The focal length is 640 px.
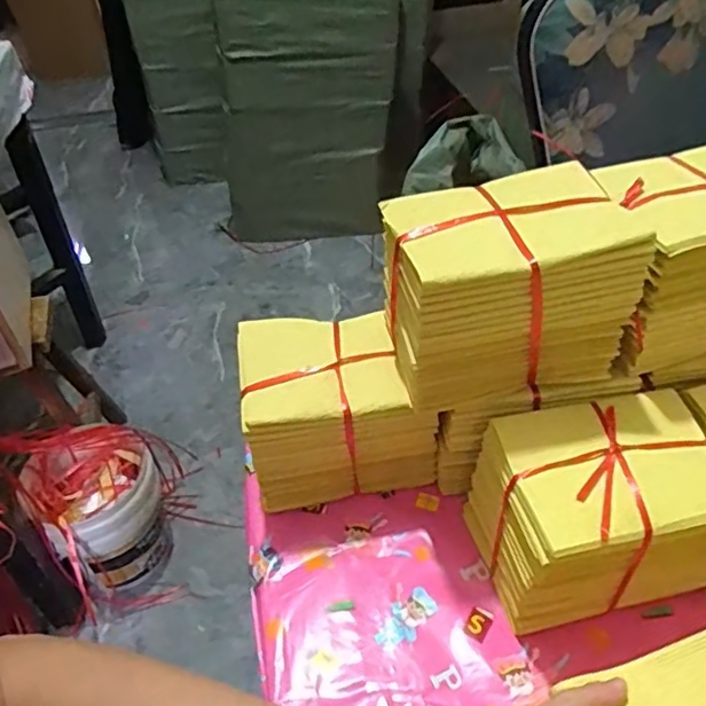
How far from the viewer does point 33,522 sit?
117.0 cm

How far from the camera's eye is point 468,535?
1.889 ft

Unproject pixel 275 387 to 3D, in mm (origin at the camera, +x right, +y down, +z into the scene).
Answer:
(-65, 29, 540)

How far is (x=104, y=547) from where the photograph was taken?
1.20 metres

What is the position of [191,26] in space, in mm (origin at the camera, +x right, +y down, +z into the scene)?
(-544, -1101, 2171)

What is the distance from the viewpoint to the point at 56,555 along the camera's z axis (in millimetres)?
1199

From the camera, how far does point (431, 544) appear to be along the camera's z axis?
0.57 meters

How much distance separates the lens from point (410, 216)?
0.49 meters

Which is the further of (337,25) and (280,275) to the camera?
(280,275)

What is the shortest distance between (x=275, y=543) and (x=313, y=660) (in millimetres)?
108

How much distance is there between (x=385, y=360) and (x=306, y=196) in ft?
5.48

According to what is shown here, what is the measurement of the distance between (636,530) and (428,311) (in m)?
0.20

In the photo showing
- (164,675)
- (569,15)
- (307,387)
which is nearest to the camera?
(164,675)

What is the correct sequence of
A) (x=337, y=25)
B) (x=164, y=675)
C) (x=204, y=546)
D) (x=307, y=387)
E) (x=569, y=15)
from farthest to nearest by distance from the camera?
(x=337, y=25) > (x=204, y=546) > (x=569, y=15) > (x=307, y=387) > (x=164, y=675)

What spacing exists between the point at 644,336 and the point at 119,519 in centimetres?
101.0

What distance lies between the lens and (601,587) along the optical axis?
483 millimetres

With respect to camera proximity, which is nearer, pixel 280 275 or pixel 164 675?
pixel 164 675

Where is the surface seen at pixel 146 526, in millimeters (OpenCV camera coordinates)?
(-412, 346, 1280)

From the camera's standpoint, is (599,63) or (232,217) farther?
(232,217)

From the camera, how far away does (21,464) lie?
4.007ft

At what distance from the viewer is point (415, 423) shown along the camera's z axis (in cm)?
53.9

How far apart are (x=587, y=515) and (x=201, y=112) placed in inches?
85.19

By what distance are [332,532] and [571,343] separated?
0.885 ft
